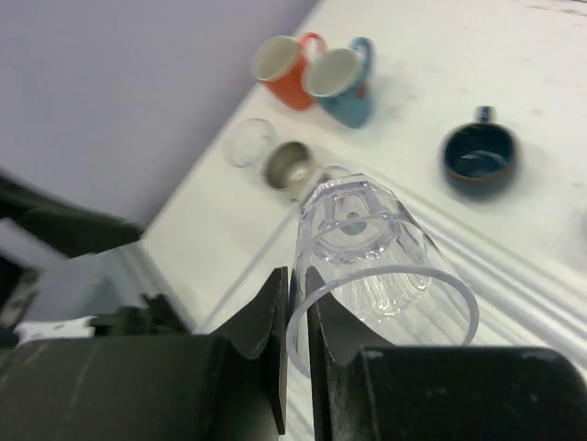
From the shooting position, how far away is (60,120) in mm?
560

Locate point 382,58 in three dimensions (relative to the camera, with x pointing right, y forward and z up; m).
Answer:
(0.133, 0.582, 0.272)

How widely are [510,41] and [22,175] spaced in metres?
0.755

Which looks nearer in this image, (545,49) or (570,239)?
(570,239)

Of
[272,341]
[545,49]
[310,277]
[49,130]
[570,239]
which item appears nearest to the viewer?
[272,341]

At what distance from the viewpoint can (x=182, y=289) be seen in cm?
63.0

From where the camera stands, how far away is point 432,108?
20.11 inches

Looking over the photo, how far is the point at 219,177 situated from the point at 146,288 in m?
0.245

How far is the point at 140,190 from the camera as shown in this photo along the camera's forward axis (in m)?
0.719

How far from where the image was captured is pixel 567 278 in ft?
1.225

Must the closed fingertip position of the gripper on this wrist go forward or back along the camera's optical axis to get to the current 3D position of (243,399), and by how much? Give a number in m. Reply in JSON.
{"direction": "back", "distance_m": 0.101}

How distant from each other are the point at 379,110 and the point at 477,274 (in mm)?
283

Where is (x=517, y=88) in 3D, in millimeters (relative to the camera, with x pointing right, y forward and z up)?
(281, 461, 178)

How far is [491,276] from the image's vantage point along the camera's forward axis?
40.8 cm

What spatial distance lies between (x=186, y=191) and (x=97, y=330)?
0.337m

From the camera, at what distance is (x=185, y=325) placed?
591 millimetres

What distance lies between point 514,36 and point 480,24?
0.055 m

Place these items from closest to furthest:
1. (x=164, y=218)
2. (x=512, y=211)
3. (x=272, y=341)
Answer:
(x=272, y=341)
(x=512, y=211)
(x=164, y=218)

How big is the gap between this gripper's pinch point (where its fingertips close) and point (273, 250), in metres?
0.417

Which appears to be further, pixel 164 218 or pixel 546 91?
pixel 164 218

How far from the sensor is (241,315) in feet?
0.303

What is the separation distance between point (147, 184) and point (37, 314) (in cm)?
34.6

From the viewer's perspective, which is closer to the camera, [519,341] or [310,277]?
[519,341]

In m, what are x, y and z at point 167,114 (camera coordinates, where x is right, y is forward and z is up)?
(-0.248, 0.666, 0.207)

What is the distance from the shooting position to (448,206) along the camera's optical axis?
45.7cm

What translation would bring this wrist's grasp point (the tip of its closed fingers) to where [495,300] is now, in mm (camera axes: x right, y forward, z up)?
(218, 249, -65)

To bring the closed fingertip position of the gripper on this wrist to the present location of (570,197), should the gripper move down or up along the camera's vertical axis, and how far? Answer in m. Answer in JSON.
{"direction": "up", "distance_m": 0.050}
